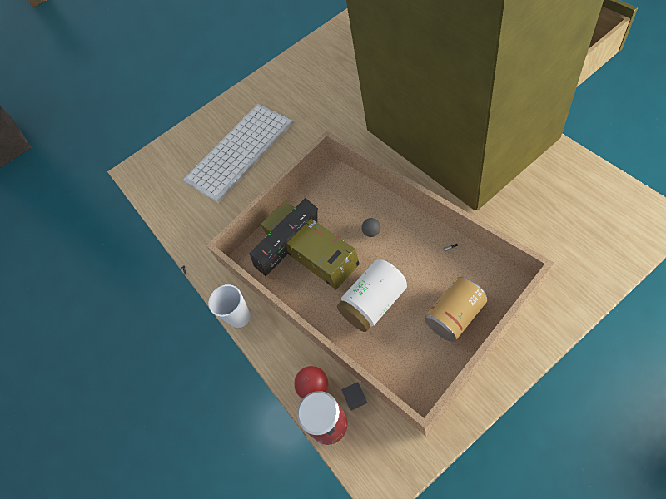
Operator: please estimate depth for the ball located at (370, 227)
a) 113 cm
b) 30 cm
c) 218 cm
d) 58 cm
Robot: a
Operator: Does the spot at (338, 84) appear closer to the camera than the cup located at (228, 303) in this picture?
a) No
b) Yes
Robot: a
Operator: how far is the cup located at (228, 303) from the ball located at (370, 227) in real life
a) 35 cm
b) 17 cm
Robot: a
